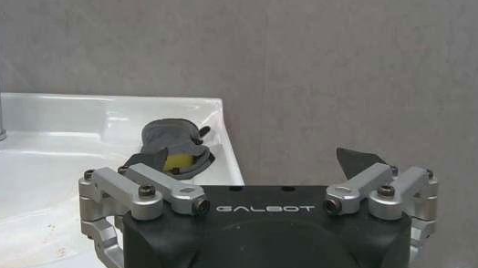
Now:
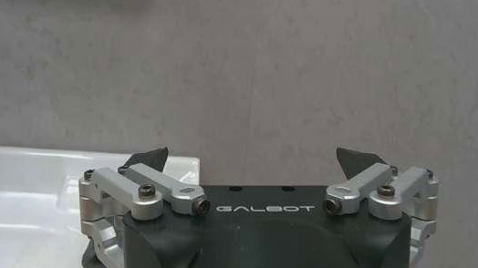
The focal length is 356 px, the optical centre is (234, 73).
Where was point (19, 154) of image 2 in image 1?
[63, 99]
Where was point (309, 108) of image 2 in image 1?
[318, 52]
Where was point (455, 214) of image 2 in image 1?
[453, 145]
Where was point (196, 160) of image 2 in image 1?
[219, 102]
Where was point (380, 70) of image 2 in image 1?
[382, 15]
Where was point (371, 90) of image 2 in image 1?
[374, 34]
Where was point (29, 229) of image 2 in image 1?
[81, 156]
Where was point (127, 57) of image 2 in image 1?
[152, 10]
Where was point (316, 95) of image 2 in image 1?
[324, 39]
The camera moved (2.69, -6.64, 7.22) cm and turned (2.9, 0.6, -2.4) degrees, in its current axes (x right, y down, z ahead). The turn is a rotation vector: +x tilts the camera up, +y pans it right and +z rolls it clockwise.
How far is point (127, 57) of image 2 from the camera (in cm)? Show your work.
Match in image 1: (152, 10)
Lens distortion: small
Corrected for the turn = (152, 10) rotated by (-2.9, -0.6, 2.4) degrees = (151, 25)
Disparity in y = 25 − 57 = -32 px
Pixels from centre = 25 − 73 = -48 px
Depth = (focal length × move down − pixels from centre × move ahead) ÷ disparity = (356 × (-6.64) − (-48) × 7.22) ÷ (-32) = (-2363.84 − (-346.56)) ÷ (-32) = -2017.28 ÷ (-32) = 63.0 cm
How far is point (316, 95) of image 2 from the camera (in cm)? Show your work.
Match in image 1: (324, 39)
Lens distortion: small
Corrected for the turn = (324, 39) rotated by (-2.9, -0.6, 2.4) degrees = (321, 61)
Disparity in y = 61 − 95 = -34 px
Pixels from centre = 61 − 73 = -12 px
Depth = (focal length × move down − pixels from centre × move ahead) ÷ disparity = (356 × (-6.64) − (-12) × 7.22) ÷ (-34) = (-2363.84 − (-86.64)) ÷ (-34) = -2277.2 ÷ (-34) = 67.0 cm
